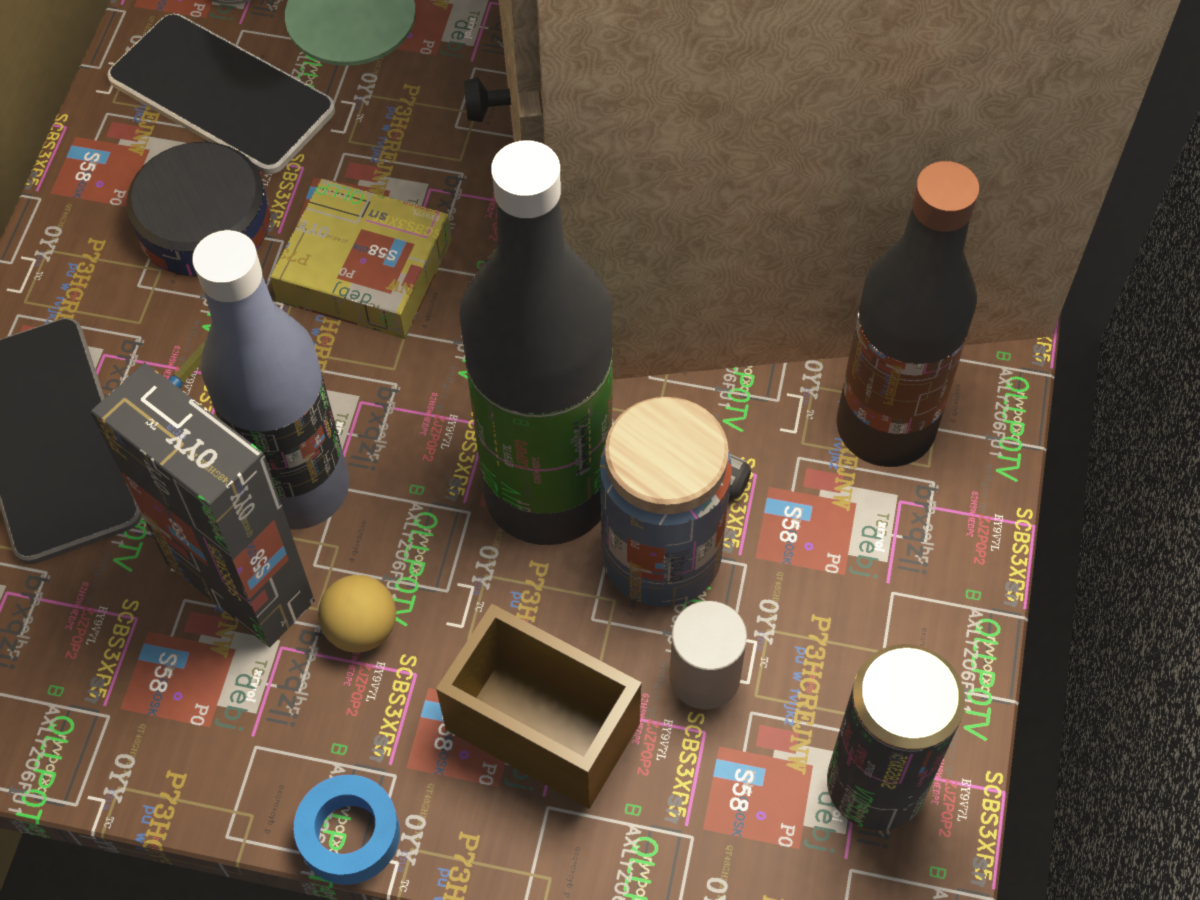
distance from camera to the phone at (221, 92): 120.6 centimetres
distance between the surface at (173, 578) and the surface at (1123, 862): 84.5 centimetres
the jar at (664, 501) depth: 92.2 centimetres
measured depth of the bottle at (538, 360): 88.3 centimetres
the cylinder at (707, 654) to the jar at (664, 501) straight line: 9.1 centimetres
the cylinder at (707, 654) distance to camera: 95.5 centimetres
